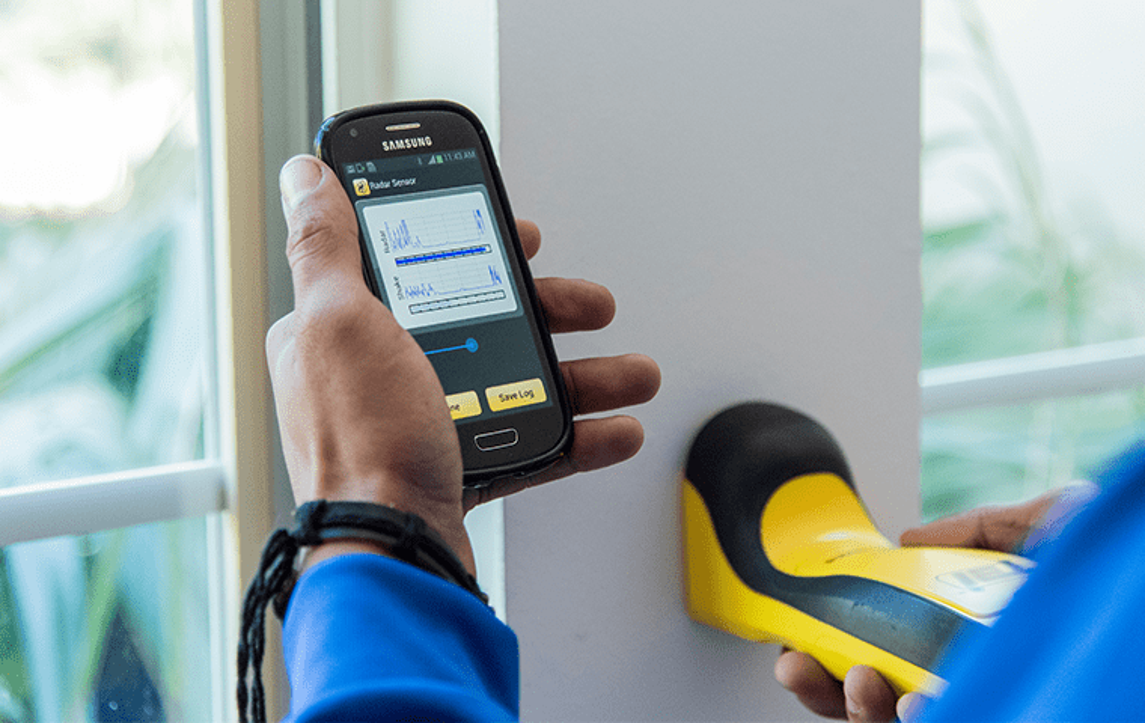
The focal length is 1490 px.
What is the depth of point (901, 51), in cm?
55.5
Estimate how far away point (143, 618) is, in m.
0.510
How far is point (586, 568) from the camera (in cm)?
51.0
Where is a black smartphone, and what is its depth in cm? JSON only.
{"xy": [454, 276], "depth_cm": 48.1}
